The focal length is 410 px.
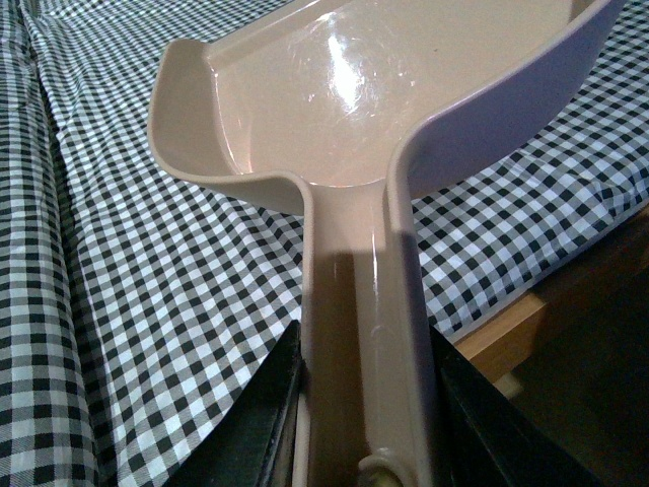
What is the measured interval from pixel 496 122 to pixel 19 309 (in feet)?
1.181

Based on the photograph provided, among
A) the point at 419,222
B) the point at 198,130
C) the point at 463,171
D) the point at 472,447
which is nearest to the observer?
the point at 472,447

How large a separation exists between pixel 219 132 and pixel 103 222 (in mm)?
300

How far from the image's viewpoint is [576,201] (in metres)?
0.369

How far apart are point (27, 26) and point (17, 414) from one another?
100.3cm

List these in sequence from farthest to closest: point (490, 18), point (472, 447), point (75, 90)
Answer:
point (75, 90), point (490, 18), point (472, 447)

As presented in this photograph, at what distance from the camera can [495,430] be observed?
0.214 feet

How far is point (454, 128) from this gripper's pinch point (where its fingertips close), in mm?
59

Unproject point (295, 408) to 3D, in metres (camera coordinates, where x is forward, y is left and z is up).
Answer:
(0.078, 0.005, -0.031)

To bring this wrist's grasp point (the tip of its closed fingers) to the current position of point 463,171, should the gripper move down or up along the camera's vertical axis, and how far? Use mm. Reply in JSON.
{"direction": "up", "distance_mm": 45}

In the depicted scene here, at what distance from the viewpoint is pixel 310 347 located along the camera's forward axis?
0.290 ft

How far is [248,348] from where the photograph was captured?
32.7cm

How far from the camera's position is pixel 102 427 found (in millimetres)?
308

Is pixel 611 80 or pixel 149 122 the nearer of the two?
pixel 149 122

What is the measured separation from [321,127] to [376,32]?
60 millimetres

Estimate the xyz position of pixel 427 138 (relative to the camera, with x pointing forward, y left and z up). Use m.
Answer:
(0.105, -0.027, 0.028)

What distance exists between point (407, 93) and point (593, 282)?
0.299 metres

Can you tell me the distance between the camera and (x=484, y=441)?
0.064 metres

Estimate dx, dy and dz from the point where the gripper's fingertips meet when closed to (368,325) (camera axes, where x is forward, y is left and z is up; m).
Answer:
(0.001, -0.003, 0.002)

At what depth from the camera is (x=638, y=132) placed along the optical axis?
399 millimetres

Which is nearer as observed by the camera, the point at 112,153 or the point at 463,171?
the point at 463,171

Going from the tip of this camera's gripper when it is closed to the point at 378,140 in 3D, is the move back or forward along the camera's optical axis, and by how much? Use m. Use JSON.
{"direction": "forward", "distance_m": 0.083}

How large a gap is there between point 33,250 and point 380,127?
35.1 cm

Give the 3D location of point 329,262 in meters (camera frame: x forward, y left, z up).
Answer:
(0.106, -0.002, -0.004)

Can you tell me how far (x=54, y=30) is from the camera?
0.901 metres

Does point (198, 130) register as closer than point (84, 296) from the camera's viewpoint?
Yes

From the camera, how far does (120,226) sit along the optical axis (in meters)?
0.458
